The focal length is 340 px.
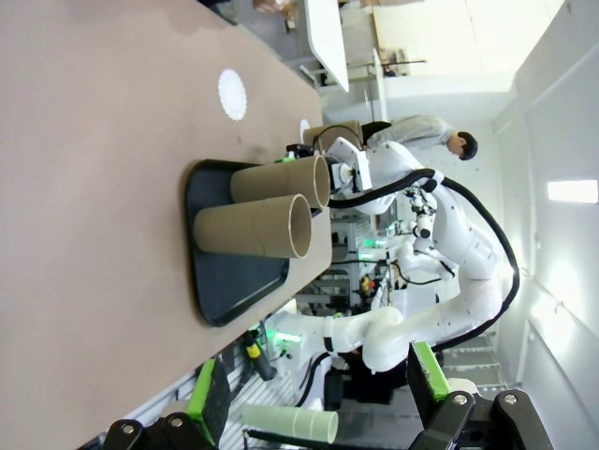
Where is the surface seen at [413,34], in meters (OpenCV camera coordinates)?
(1.321, -2.602, 3.489)

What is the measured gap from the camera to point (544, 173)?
305.8cm

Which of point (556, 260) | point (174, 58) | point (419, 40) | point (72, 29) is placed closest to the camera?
point (72, 29)

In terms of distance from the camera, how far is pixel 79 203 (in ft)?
0.974

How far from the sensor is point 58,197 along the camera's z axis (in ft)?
0.891

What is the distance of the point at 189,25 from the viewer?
440 mm

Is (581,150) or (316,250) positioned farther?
(581,150)

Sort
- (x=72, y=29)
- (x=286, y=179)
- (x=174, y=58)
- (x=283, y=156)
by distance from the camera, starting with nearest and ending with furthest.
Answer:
(x=72, y=29) < (x=174, y=58) < (x=286, y=179) < (x=283, y=156)

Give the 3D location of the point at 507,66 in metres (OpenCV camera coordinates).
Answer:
(2.463, -2.182, 3.219)

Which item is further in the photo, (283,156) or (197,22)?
(283,156)

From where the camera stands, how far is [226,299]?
567 millimetres

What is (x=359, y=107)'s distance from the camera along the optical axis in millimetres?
3634

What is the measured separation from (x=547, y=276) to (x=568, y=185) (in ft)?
3.451

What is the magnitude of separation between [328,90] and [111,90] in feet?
12.264

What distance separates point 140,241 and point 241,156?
29.5 cm

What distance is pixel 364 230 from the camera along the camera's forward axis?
2842 mm

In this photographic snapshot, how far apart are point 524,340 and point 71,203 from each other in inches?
176.81

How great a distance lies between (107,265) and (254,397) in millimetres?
734

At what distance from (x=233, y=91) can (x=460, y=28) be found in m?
4.101

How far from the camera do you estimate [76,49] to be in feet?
0.855

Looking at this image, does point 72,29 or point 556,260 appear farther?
point 556,260

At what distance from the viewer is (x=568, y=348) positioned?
247.6cm

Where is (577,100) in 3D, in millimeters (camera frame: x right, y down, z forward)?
(2491, -1323, 2186)
